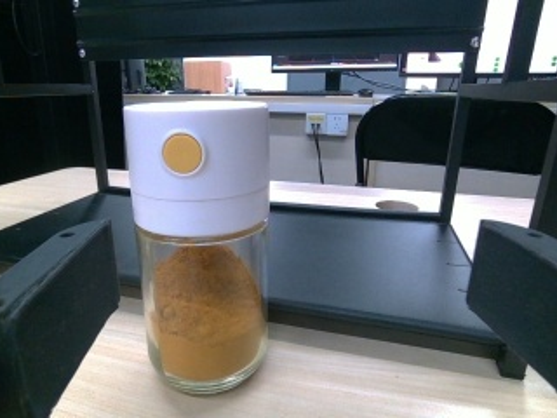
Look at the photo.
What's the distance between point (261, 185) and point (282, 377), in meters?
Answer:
Around 0.115 meters.
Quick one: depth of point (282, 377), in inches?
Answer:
8.1 inches from the camera.
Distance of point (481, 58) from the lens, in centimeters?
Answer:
That's 162.2 centimeters.
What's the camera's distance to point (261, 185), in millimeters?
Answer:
It's roughly 153 millimeters from the lens.
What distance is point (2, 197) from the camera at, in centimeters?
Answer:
It's 52.8 centimeters away.
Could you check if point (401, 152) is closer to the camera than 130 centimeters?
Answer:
Yes
